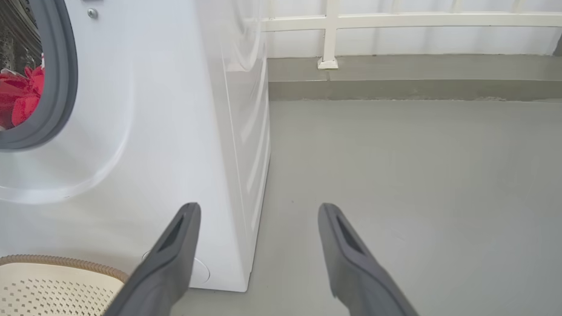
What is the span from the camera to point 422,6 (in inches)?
38.92

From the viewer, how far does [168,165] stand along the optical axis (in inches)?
11.83

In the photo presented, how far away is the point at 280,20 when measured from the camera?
94.4cm

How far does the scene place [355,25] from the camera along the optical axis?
3.137 feet

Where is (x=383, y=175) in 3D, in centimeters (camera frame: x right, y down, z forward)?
(22.8, 4.0, 69.9)

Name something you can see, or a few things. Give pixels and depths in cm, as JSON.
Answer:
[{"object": "washing machine", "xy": [152, 98], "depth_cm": 25.3}, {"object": "low kerb", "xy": [437, 75], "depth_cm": 97.9}, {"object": "white railing", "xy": [437, 20], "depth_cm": 94.9}, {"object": "basket", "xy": [13, 310], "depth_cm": 39.7}]

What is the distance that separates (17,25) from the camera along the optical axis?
523 millimetres

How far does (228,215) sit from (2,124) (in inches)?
11.33

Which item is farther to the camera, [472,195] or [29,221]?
[472,195]

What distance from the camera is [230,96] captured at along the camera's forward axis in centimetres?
30.2

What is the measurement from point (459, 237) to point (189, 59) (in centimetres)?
55.6

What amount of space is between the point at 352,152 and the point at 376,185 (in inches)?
5.11

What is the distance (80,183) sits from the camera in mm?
342

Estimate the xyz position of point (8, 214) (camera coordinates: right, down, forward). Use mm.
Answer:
(-394, 82, 376)

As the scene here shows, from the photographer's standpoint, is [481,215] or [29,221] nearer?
[29,221]

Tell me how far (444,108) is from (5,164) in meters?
1.035

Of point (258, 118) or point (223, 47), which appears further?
point (258, 118)

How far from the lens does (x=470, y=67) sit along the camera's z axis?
3.340ft
